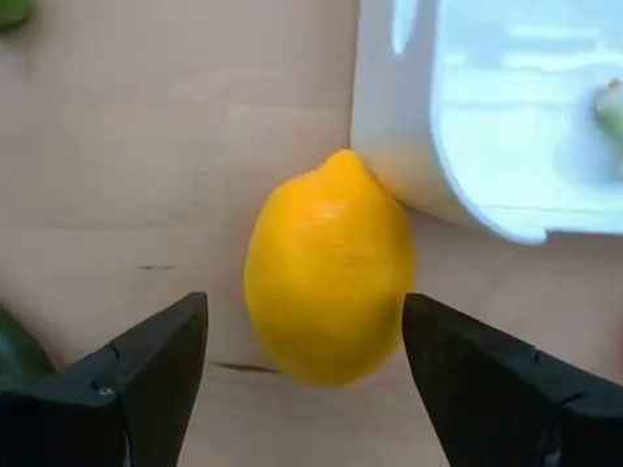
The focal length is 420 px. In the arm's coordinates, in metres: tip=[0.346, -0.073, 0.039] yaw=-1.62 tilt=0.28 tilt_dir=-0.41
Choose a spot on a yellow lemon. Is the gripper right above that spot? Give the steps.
Yellow lemon: at (329, 265)
Where the gripper would land: (287, 303)
Gap right in the picture ≈ 0.011 m
Gap up in the picture ≈ 0.011 m
Picture right, in the arm's axes = (cos(yaw), sin(yaw)) = (cos(-1.62), sin(-1.62)) = (-0.049, -0.999)
Picture up, in the arm's axes = (-sin(yaw), cos(yaw)) = (0.999, -0.049)
Move = gap right × picture right + gap up × picture up = 0.011 × (-0.049, -0.999) + 0.011 × (0.999, -0.049) = (0.010, -0.012) m
Goal = tip + move = (0.346, -0.073) + (0.010, -0.012) = (0.356, -0.085) m
Distance to move = √(0.010² + (-0.012)²) = 0.016 m
Lined up (within 0.02 m)? 0.016 < 0.02, so yes
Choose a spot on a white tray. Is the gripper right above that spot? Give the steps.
White tray: at (405, 143)
Where the gripper would land: (287, 303)
Gap right in the picture ≈ 0.031 m
Gap up in the picture ≈ 0.044 m
Picture right, in the arm's axes = (cos(yaw), sin(yaw)) = (cos(-1.62), sin(-1.62)) = (-0.049, -0.999)
Picture up, in the arm's axes = (-sin(yaw), cos(yaw)) = (0.999, -0.049)
Move = gap right × picture right + gap up × picture up = 0.031 × (-0.049, -0.999) + 0.044 × (0.999, -0.049) = (0.042, -0.033) m
Goal = tip + move = (0.346, -0.073) + (0.042, -0.033) = (0.388, -0.106) m
Distance to move = √(0.042² + (-0.033)²) = 0.053 m
Lined up (within 0.02 m)? 0.053 ≥ 0.02, so no
